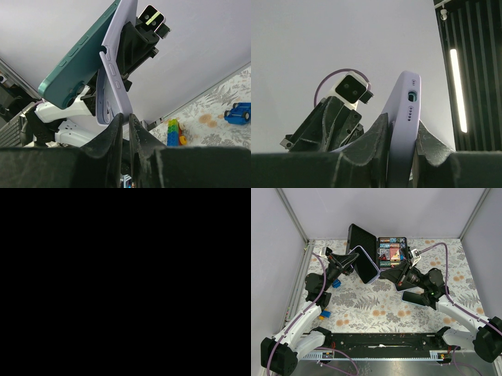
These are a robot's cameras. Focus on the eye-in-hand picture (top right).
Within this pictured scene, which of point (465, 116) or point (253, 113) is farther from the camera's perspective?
point (465, 116)

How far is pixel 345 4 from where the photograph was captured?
0.806 m

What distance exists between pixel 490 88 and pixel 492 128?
521mm

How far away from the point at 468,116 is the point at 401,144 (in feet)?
9.368

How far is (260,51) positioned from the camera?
2.503 feet

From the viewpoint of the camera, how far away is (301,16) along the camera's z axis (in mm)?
779

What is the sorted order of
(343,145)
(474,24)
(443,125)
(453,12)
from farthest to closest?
1. (453,12)
2. (474,24)
3. (443,125)
4. (343,145)

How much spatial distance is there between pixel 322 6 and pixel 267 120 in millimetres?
479

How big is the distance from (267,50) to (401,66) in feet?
1.692

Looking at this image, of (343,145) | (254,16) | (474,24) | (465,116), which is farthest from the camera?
(465,116)

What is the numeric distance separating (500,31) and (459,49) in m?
0.666

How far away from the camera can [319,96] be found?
2.707ft

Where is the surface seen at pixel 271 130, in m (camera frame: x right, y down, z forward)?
(-0.389, 0.139, 0.798)

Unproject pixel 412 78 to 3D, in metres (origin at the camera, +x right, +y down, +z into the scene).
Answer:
(0.023, -0.010, 0.127)

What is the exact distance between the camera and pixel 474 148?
2711mm

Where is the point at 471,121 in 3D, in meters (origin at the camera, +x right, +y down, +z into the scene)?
(1.320, 0.388, 2.594)

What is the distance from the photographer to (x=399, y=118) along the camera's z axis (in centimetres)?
10.5

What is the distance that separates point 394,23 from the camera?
855 mm

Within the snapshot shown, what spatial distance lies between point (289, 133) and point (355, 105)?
560 millimetres

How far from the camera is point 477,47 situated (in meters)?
2.170

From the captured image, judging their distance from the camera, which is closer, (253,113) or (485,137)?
(253,113)

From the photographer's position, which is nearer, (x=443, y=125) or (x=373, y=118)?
(x=373, y=118)

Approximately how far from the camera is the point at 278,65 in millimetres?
780
